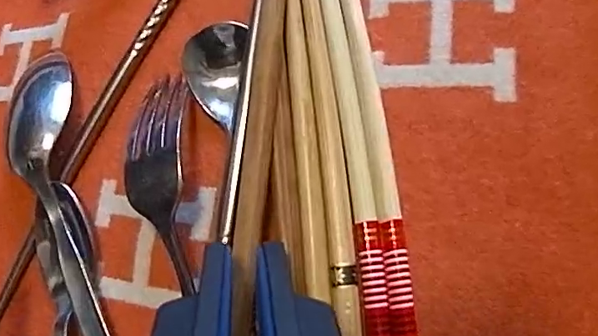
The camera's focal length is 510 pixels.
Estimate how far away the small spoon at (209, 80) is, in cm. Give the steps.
True span ≈ 2.9 cm
Endpoints: (204, 112), (219, 23)
Span in pixels = √((219 - 204)² + (112 - 23)²) = 90 px
Depth = focal length × true span / span in pixels = 510 × 2.9 / 90 = 16.4 cm
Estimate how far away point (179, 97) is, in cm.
16.3
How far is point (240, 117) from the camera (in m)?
0.145
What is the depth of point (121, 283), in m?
0.160
